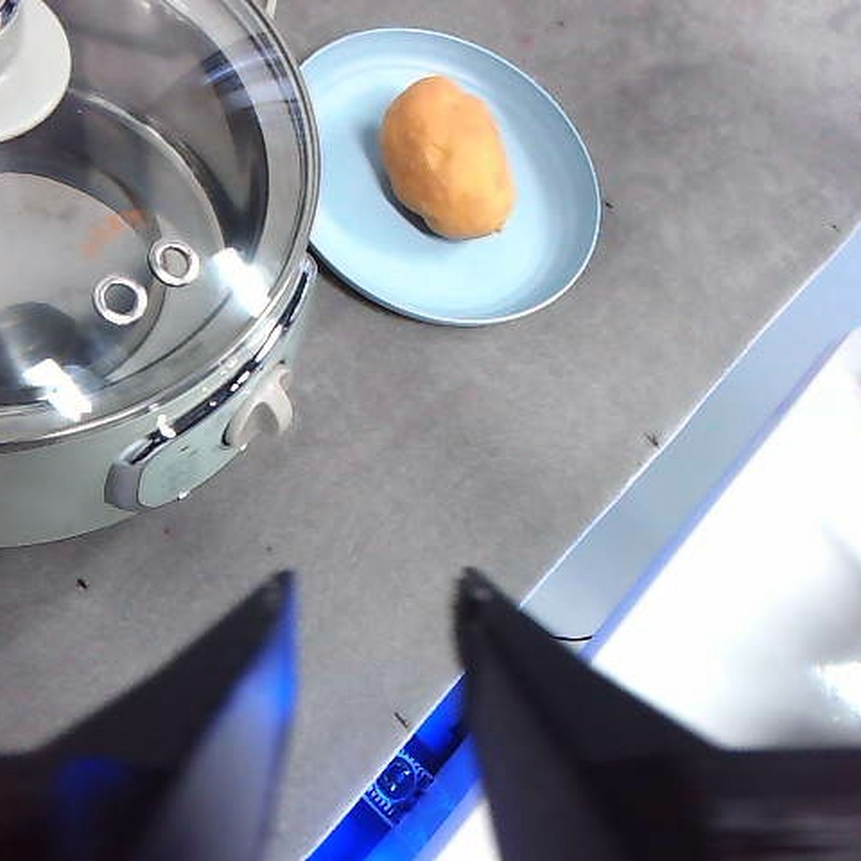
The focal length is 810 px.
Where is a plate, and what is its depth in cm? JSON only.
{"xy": [492, 278], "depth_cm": 47.8}
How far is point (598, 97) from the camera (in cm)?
55.9
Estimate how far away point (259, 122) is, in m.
0.322
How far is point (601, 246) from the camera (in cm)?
51.5
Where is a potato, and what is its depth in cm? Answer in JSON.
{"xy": [443, 153], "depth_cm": 43.7}
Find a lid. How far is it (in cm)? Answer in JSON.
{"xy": [33, 286], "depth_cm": 34.0}
